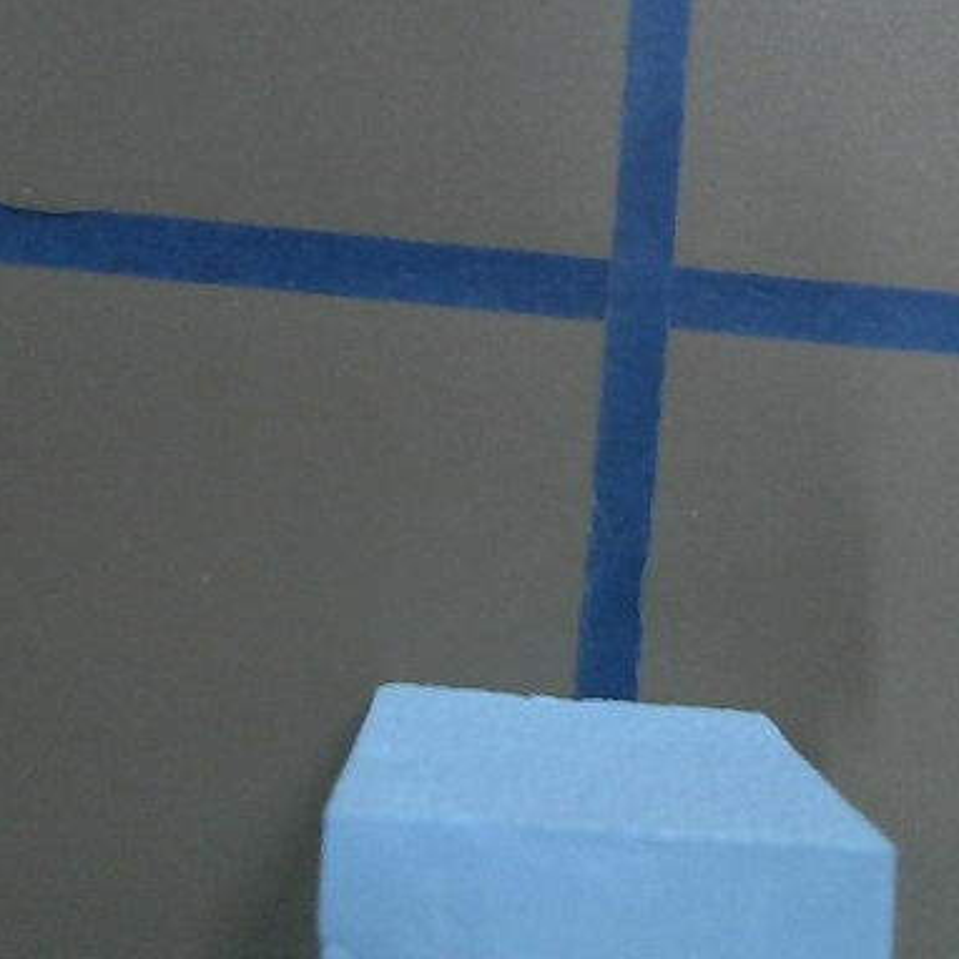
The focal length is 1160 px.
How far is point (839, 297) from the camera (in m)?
0.185
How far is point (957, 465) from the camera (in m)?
0.184
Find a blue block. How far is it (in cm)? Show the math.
Pixel: (500, 827)
Edge pixels: (325, 822), (864, 822)
Apparent size = 864 - 325 = 539 px
Actual size ≈ 6.0 cm
Distance from the camera = focal length × actual size / apparent size = 1160 × 6.0 / 539 = 12.9 cm
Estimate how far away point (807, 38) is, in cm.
18.7
